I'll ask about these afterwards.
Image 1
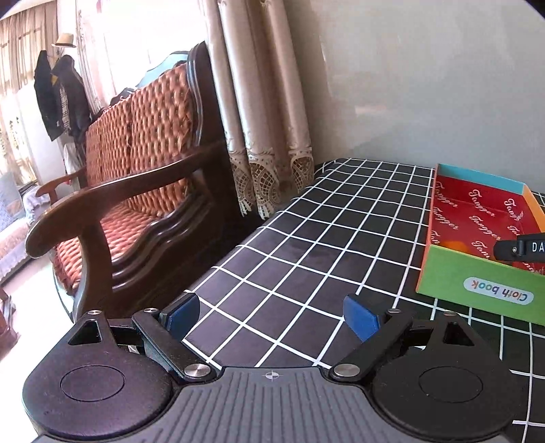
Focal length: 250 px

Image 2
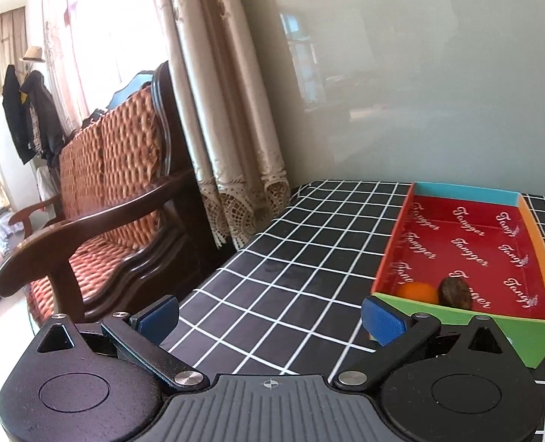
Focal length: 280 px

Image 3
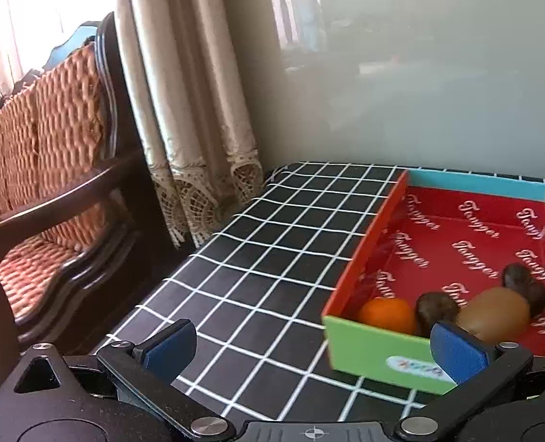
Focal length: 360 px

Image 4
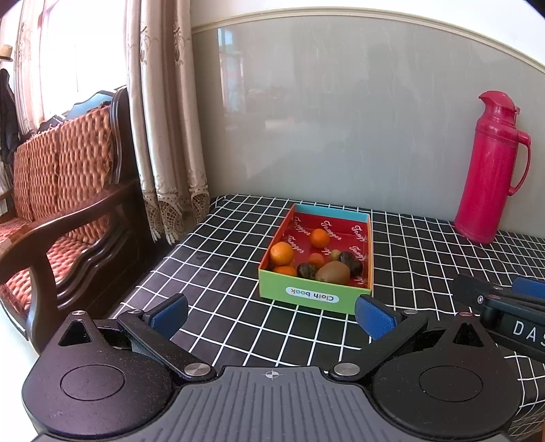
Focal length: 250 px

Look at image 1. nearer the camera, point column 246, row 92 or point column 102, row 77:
Point column 246, row 92
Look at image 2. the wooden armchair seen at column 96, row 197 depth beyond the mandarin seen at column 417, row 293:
85.2cm
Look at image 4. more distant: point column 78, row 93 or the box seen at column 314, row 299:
Point column 78, row 93
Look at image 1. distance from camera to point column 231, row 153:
60.5cm
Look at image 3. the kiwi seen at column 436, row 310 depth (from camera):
22.4cm
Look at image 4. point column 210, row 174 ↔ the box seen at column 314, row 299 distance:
58.5cm
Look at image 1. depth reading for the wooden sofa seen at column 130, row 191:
48.2cm
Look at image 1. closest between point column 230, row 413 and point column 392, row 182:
Point column 230, row 413
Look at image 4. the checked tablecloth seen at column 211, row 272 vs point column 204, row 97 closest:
The checked tablecloth seen at column 211, row 272
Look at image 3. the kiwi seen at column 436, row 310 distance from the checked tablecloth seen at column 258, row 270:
19.5cm
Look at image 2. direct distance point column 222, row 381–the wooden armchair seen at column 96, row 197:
126.3cm
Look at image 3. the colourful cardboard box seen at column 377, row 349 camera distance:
20.3cm
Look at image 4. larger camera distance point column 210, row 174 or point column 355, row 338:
Point column 210, row 174
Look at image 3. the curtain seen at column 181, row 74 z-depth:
57.3cm
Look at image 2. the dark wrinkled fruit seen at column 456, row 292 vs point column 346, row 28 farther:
Point column 346, row 28
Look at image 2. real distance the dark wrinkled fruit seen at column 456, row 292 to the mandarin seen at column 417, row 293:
3.8cm
